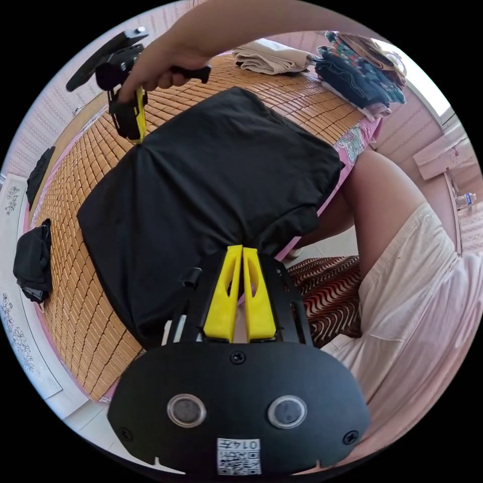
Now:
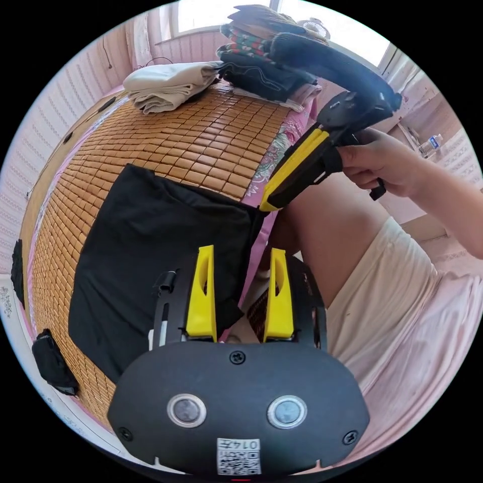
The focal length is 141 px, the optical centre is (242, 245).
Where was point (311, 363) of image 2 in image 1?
on the gripper
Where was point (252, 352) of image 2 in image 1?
on the gripper
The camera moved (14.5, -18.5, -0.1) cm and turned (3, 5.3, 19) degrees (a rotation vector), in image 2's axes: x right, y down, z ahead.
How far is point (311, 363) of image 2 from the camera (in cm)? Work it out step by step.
In image 1: it moves with the camera, so can't triangulate
Estimated depth ≈ 4.2 cm
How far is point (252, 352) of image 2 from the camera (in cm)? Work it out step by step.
In image 1: it moves with the camera, so can't triangulate
Estimated depth ≈ 4.7 cm
